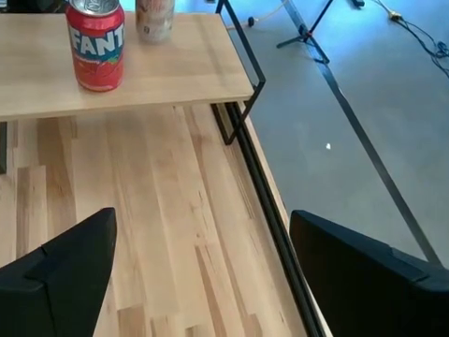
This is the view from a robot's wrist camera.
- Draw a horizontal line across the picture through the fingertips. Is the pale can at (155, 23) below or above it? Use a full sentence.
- In the picture, the pale can at (155, 23) is above the fingertips.
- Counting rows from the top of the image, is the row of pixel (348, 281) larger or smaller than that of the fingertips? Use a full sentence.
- The row number is larger for pixel (348, 281).
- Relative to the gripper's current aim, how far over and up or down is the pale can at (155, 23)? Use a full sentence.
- To point right at the pale can at (155, 23), I need to shift 52 millimetres left and 100 millimetres up.
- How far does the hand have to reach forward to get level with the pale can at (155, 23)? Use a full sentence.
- Depth-wise, along the approach, the pale can at (155, 23) lies in front of the fingers by 407 millimetres.
